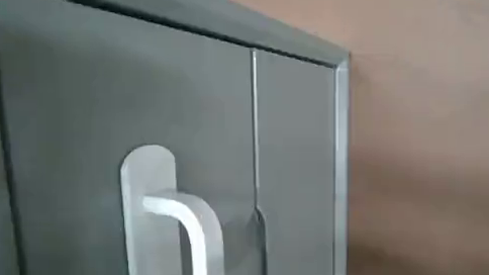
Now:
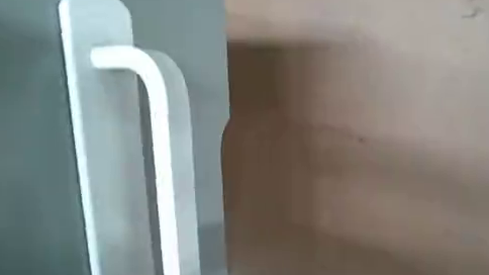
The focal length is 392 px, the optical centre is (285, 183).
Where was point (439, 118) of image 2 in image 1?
out of view
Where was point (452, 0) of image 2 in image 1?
out of view
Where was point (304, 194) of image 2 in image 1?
out of view
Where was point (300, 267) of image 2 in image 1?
out of view
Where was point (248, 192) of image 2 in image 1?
[442, 274]
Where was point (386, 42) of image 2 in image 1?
out of view
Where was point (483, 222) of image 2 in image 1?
out of view
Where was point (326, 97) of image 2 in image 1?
out of view
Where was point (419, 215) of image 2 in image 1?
out of view
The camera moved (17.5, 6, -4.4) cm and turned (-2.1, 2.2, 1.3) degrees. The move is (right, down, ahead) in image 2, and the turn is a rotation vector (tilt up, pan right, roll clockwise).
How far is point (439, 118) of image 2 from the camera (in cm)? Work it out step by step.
Match in image 1: out of view, so can't triangulate
Estimated depth ~ 32.8 cm
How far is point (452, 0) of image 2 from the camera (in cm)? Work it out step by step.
Match in image 1: out of view, so can't triangulate
Estimated depth ~ 30.6 cm
